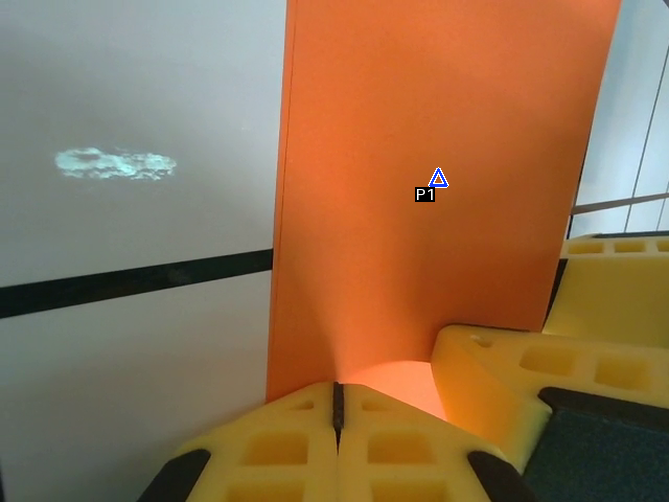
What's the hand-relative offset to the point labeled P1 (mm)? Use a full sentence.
In gripper coordinates, the offset from the fingertips to the point labeled P1 is 24 millimeters right, 45 millimeters up and 28 millimeters forward.
